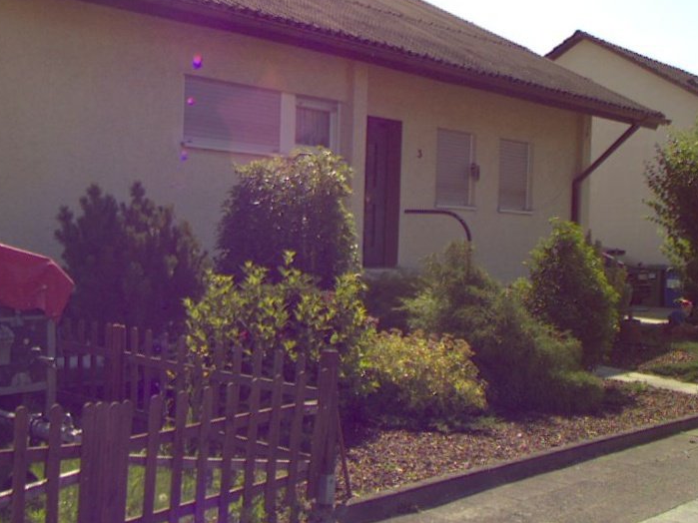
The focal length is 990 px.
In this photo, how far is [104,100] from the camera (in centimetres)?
995

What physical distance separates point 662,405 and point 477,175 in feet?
25.9

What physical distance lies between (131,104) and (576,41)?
21386mm

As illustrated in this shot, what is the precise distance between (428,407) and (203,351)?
86.7 inches

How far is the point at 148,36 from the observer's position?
34.0 feet

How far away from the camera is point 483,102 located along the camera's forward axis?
1653cm

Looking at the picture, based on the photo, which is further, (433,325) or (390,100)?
(390,100)

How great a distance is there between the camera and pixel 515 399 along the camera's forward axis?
8576mm

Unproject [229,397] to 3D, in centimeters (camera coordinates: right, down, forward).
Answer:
(-84, 92, 689)

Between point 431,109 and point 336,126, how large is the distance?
2770 mm

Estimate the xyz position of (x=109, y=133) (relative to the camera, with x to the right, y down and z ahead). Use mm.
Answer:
(-2476, -1277, 10001)

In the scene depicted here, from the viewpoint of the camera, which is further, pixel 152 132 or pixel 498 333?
pixel 152 132

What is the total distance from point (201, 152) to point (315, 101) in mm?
2111

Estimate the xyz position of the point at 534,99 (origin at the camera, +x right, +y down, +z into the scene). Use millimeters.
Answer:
(3055, -2657, 17675)

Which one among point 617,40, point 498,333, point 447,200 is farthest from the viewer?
point 617,40

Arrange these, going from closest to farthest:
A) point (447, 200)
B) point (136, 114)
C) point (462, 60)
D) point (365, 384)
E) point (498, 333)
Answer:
point (365, 384) < point (498, 333) < point (136, 114) < point (462, 60) < point (447, 200)

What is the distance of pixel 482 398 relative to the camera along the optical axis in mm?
7725

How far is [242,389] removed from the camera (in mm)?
6021

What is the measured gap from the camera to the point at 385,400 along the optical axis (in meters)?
7.82

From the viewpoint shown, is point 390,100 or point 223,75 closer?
point 223,75

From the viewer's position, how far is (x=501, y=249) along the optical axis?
17010 mm

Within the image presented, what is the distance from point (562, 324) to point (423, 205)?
224 inches

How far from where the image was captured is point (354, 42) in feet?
39.1
